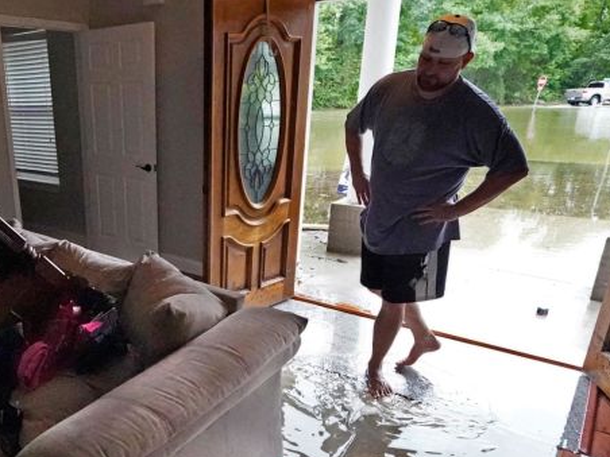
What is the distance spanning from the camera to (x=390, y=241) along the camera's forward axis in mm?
2385

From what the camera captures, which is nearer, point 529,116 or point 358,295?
point 358,295

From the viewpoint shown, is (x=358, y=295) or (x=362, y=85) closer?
(x=358, y=295)

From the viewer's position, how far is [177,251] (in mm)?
3790

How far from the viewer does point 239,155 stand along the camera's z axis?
3011 millimetres

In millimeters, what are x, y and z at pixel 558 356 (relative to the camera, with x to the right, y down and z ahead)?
(1213, 702, 3088)

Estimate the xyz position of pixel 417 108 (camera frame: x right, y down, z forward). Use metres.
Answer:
(0.37, -0.45, 2.26)

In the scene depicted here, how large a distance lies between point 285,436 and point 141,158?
8.06 ft

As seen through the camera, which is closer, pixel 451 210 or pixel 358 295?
pixel 451 210

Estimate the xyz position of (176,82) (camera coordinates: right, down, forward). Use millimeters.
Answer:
(-967, -1020, 3552)

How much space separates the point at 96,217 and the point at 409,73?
2.81 m

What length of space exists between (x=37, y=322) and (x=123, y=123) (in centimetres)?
251

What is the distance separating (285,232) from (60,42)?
8.94 feet

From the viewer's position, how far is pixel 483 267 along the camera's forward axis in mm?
4738

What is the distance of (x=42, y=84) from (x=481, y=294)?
4.05 metres

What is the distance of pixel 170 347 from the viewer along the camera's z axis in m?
1.37

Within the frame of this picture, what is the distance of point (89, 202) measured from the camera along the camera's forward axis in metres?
4.04

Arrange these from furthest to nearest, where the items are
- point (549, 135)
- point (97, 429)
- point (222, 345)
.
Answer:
1. point (549, 135)
2. point (222, 345)
3. point (97, 429)

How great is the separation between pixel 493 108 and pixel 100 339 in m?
1.69

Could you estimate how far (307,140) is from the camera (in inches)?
139

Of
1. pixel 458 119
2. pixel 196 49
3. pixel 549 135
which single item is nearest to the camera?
pixel 458 119

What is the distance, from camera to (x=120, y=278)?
66.5 inches

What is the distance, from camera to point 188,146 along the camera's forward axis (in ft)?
11.8
